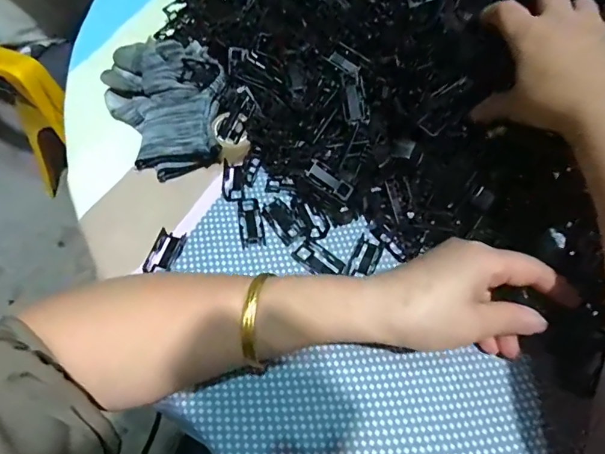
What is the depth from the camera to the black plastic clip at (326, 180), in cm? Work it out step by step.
Opposite edges: (309, 167), (350, 196)
Physical size across the line of sight: about 3.9 cm
Apparent size = sqrt((350 - 309)^2 + (196 - 167)^2) = 50 px
Focal length: about 430 px
Distance from the camera = focal length * physical size / apparent size = 430 * 3.9 / 50 = 33.5 cm
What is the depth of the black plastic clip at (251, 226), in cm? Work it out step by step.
Opposite edges: (248, 198), (253, 245)
Physical size across the line of sight: about 3.8 cm
Apparent size = sqrt((253 - 248)^2 + (245 - 198)^2) = 47 px
Distance from the camera = focal length * physical size / apparent size = 430 * 3.8 / 47 = 34.8 cm
